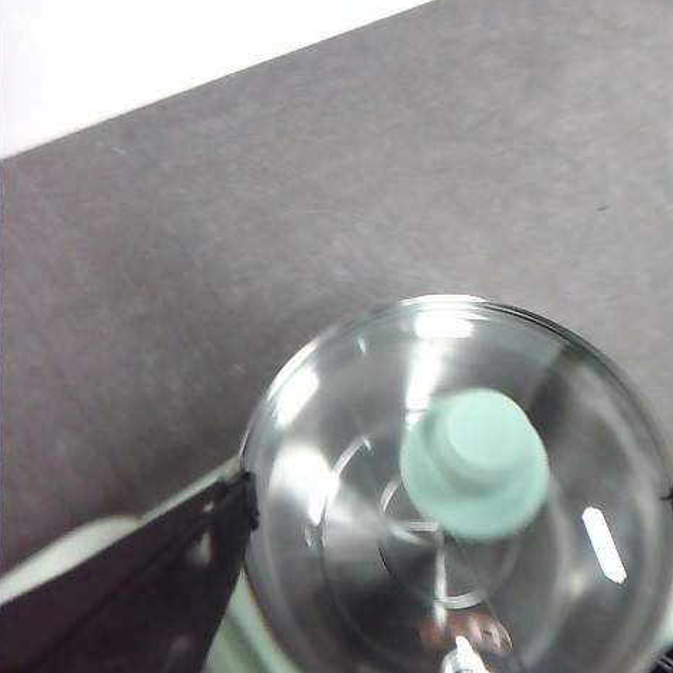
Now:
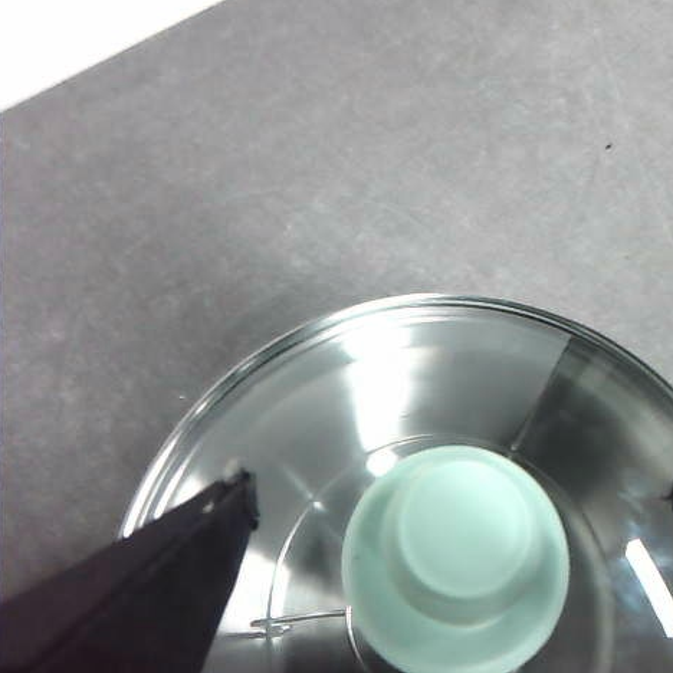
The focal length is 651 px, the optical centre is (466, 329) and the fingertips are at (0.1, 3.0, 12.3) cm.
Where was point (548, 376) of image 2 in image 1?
[545, 372]
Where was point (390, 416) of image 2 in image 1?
[424, 387]
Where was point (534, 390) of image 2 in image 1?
[533, 382]
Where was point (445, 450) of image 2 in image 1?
[475, 390]
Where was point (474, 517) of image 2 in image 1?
[494, 425]
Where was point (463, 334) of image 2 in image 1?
[485, 331]
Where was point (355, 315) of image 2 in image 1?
[409, 305]
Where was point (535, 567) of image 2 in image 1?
[529, 463]
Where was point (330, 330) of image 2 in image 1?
[389, 315]
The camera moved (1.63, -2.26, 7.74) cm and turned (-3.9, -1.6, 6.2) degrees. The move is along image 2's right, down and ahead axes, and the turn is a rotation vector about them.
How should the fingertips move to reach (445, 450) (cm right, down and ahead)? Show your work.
In image 1: (475, 390)
Lens distortion: small
Without the rotation = (475, 390) rotated by (3.9, 1.6, -6.2) degrees = (497, 343)
Disparity in y = 343 - 450 = -107 px
Pixels from centre = 343 - 329 = 14 px
Depth = (focal length · move down - pixels from centre · move ahead) / disparity = (651 · (-2.26) - 14 · 7.74) / (-107) = (-1471.26 - 108.36) / (-107) = -1579.62 / (-107) = 14.8 cm
Right of the camera = (x - centre x) · depth / focal length = (445 - 466) · 14.8 / 651 = -0.5 cm
Down from the camera = (y - centre y) · depth / focal length = (450 - 329) · 14.8 / 651 = 2.8 cm
Offset = (right, down, depth) - fingertips = (-0.5, 2.8, 14.8) - (0.1, 3.0, 12.3) = (-0.6, -0.2, 2.5) cm
Between the fingers? no
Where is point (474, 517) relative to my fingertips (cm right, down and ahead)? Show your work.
In image 1: (494, 425)
Lens distortion: small
Without the rotation = (494, 425) rotated by (3.9, 1.6, -6.2) degrees = (520, 376)
Disparity in y = 376 - 517 = -141 px
Pixels from centre = 376 - 329 = 47 px
Depth = (focal length · move down - pixels from centre · move ahead) / disparity = (651 · (-2.26) - 47 · 7.74) / (-141) = (-1471.26 - 363.78) / (-141) = -1835.04 / (-141) = 13.0 cm
Right of the camera = (x - centre x) · depth / focal length = (474 - 466) · 13.0 / 651 = 0.2 cm
Down from the camera = (y - centre y) · depth / focal length = (517 - 329) · 13.0 / 651 = 3.8 cm
Offset = (right, down, depth) - fingertips = (0.2, 3.8, 13.0) - (0.1, 3.0, 12.3) = (0.1, 0.8, 0.7) cm
Between the fingers? yes
